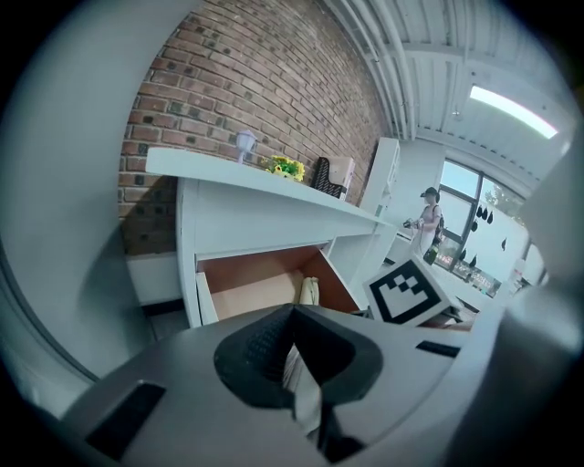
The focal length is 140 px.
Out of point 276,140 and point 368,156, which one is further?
point 368,156

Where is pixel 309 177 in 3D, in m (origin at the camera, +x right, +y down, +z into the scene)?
(0.138, -0.439, 1.034)

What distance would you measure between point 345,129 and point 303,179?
0.741 metres

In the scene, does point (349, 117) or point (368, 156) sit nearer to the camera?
point (349, 117)

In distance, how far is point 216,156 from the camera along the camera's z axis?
0.538 m

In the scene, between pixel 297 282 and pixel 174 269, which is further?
pixel 174 269

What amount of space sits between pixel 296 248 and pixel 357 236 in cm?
64.6

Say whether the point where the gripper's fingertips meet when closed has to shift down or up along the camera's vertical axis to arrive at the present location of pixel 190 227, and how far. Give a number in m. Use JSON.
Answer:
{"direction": "up", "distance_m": 0.059}

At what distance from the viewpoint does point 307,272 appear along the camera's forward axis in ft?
1.244

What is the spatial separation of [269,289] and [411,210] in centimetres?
325.6

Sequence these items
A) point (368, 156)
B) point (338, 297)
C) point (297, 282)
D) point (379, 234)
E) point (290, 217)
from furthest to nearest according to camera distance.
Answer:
point (368, 156)
point (379, 234)
point (297, 282)
point (338, 297)
point (290, 217)

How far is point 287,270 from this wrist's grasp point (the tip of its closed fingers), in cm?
25.2

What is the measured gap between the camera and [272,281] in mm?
330

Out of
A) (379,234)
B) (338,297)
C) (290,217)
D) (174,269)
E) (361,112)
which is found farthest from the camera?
(361,112)

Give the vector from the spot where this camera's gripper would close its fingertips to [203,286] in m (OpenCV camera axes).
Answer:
(-0.121, 0.016, 0.042)

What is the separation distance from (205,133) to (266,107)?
1.175 ft

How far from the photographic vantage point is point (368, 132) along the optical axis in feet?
4.753

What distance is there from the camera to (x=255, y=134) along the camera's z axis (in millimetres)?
615

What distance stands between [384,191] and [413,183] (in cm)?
83.4

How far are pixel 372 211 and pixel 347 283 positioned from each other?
1452 millimetres

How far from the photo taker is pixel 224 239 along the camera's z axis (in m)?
0.151

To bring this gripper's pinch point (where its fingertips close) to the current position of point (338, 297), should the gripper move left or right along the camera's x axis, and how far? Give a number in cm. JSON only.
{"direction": "right", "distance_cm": 10.5}

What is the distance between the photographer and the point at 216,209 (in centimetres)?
12.9

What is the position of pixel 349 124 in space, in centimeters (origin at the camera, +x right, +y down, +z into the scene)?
(58.4, -110.1, 112.0)

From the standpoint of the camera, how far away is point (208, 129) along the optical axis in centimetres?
45.8

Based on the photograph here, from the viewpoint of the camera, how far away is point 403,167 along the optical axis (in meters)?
2.308

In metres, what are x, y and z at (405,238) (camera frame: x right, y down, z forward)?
(1.845, 0.091, 1.871)
